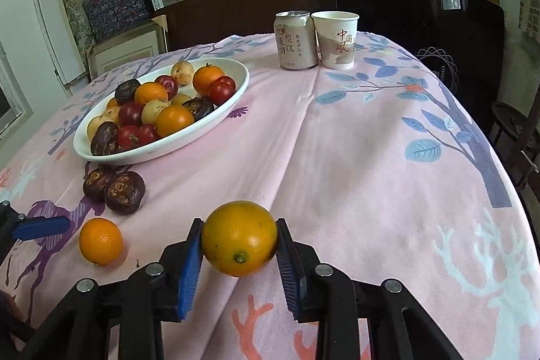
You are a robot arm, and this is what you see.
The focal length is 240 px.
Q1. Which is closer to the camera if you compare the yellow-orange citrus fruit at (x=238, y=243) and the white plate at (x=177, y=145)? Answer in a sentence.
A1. That's the yellow-orange citrus fruit.

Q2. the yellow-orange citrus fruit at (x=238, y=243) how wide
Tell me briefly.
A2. About 35 mm.

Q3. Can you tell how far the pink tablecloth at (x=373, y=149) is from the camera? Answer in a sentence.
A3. Its depth is about 174 mm.

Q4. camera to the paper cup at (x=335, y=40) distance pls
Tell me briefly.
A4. About 282 mm.

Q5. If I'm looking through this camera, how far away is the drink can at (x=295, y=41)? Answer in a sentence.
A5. The camera is 308 mm from the drink can at (x=295, y=41).

